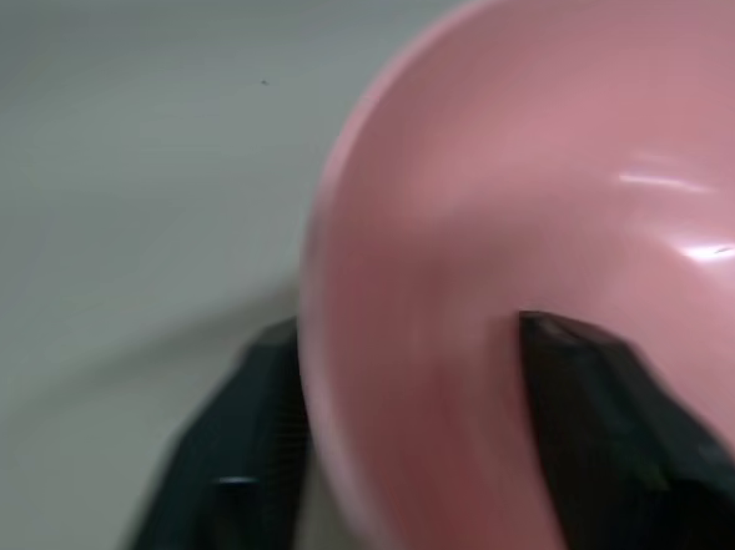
**Question:** How far does point x=271, y=418 lie from the point of view of this shot?
**Answer:** 6.5 centimeters

**Question:** Give me the direct distance from point x=691, y=203 to point x=431, y=299.
**Answer:** 7.4 centimeters

**Question:** I want to know how far point x=649, y=188 is from point x=464, y=409.
**Answer:** 7.4 centimeters

**Question:** What's the straight distance from point x=699, y=278 over to point x=271, y=418?
**Answer:** 11.0 centimeters

